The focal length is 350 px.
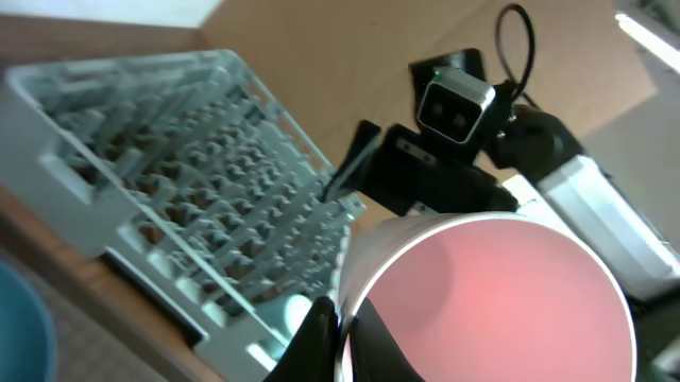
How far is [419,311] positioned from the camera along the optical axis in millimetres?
143

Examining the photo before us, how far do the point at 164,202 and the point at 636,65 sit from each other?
102.7cm

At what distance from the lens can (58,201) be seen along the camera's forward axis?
1.115 ft

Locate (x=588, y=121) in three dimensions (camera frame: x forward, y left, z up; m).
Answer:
(0.844, -0.606, 0.174)

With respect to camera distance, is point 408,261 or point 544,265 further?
point 408,261

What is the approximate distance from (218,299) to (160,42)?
0.605 m

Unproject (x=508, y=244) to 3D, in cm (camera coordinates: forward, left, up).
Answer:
(11.3, -5.5, -1.7)

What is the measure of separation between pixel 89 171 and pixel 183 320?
0.616ft

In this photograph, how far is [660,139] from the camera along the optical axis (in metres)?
2.313

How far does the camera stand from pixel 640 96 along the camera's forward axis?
81.2 centimetres

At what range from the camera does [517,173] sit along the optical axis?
0.338 metres

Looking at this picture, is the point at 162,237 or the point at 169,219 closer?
the point at 162,237

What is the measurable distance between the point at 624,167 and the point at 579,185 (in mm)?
2731

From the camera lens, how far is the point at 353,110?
92.3 centimetres

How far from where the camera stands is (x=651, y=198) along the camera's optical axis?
2.465 meters

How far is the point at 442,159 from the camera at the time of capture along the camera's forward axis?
0.288 meters

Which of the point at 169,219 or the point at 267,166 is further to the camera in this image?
the point at 267,166
